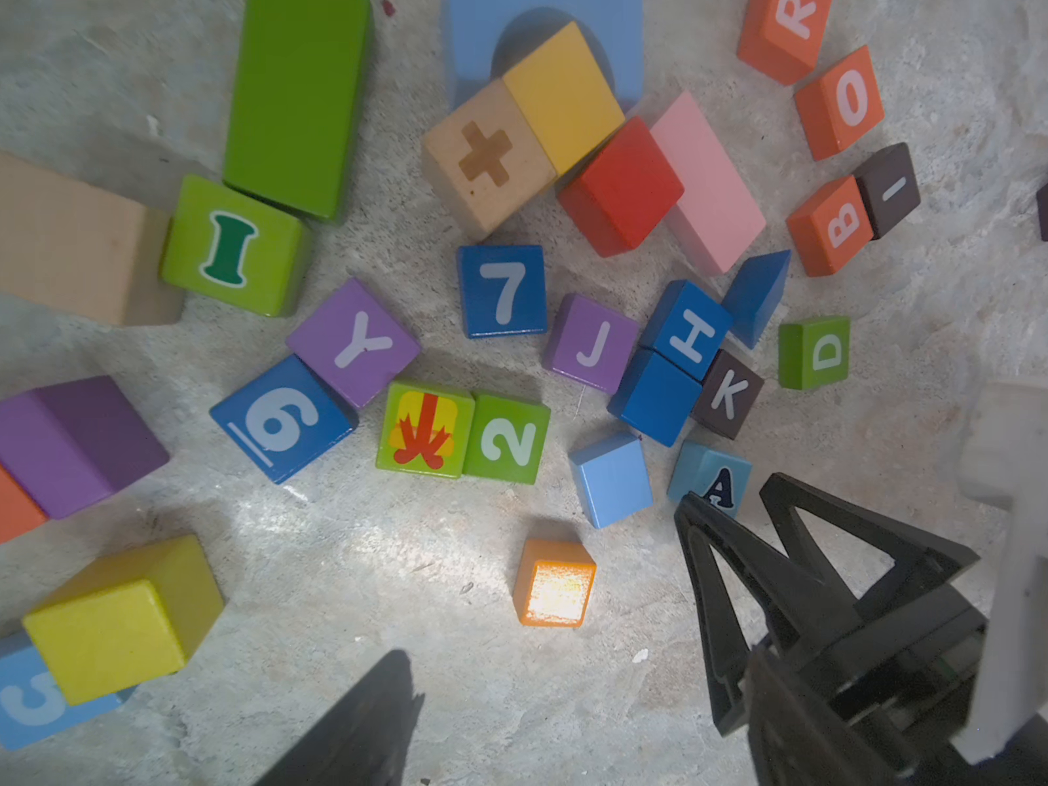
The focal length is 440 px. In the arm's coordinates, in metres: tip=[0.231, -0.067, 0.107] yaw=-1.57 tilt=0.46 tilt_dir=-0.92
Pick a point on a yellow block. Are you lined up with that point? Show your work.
Yellow block: pixel (118, 629)
Going straight down, the gripper lands at: (498, 497)
Gap right in the image ≈ -0.112 m
Gap up in the image ≈ -0.012 m
Image right, in the arm's axes = (cos(yaw), sin(yaw)) = (cos(-1.57), sin(-1.57)) = (0.001, -1.000)
Image up, in the arm's axes = (-sin(yaw), cos(yaw)) = (1.000, 0.001)
Move = gap right × image right + gap up × image up = -0.112 × (0.001, -1.000) + (-0.012) × (1.000, 0.001) = (-0.012, 0.112) m
Goal = tip + move = (0.231, -0.067) + (-0.012, 0.112) = (0.219, 0.045) m
Distance to move = √((-0.012)² + 0.112²) = 0.113 m
Lined up (within 0.02 m)? 0.113 ≥ 0.02, so no
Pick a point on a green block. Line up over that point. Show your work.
Green block: pixel (306, 39)
Going straight down, the gripper lands at: (498, 497)
Gap right in the image ≈ -0.051 m
Gap up in the image ≈ 0.139 m
Image right, in the arm's axes = (cos(yaw), sin(yaw)) = (cos(-1.57), sin(-1.57)) = (0.001, -1.000)
Image up, in the arm's axes = (-sin(yaw), cos(yaw)) = (1.000, 0.001)
Move = gap right × image right + gap up × image up = -0.051 × (0.001, -1.000) + 0.139 × (1.000, 0.001) = (0.139, 0.051) m
Goal = tip + move = (0.231, -0.067) + (0.139, 0.051) = (0.370, -0.016) m
Distance to move = √(0.139² + 0.051²) = 0.148 m
Lined up to begin with (within 0.02 m)? 0.148 ≥ 0.02, so no
